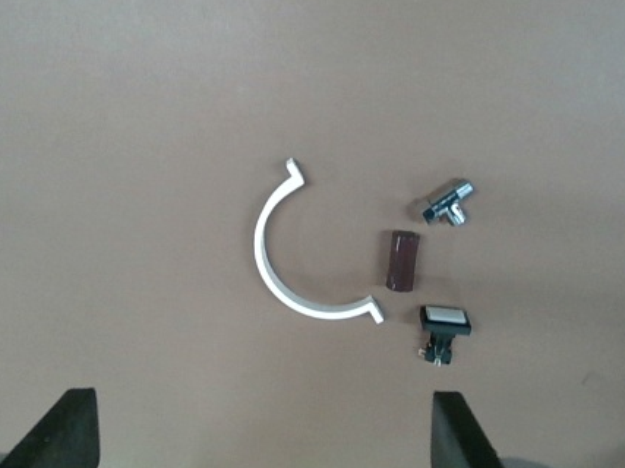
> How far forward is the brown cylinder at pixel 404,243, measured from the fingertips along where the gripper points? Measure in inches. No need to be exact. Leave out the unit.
17
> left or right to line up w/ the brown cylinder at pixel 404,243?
right
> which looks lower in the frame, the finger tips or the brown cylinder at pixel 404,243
the finger tips
